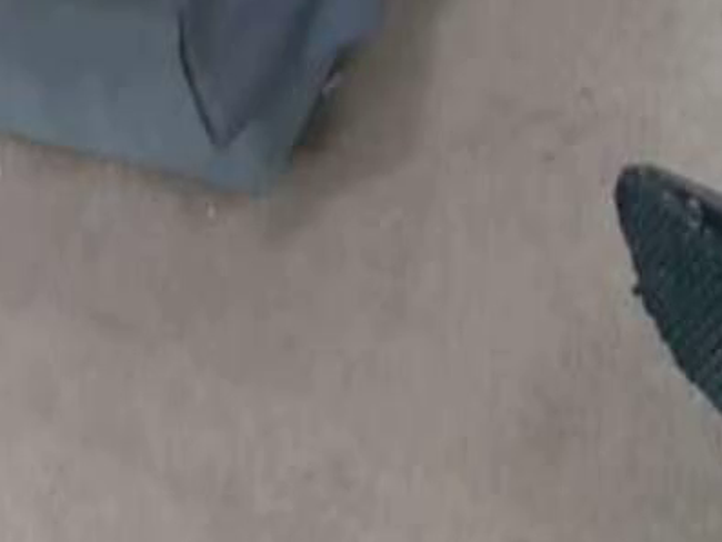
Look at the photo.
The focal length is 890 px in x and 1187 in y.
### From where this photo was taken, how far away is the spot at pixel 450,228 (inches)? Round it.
28

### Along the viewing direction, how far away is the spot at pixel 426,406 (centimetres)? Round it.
63

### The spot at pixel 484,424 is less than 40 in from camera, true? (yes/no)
Yes

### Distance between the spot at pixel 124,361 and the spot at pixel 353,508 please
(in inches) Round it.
8

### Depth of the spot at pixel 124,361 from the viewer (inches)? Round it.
27

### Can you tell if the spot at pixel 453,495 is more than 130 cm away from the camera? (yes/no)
No

